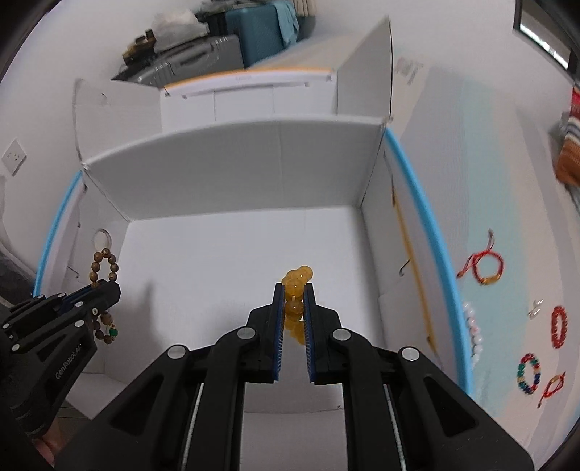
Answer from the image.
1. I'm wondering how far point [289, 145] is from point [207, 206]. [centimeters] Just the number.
12.7
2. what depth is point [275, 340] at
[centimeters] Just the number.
7.6
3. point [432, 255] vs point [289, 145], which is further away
point [289, 145]
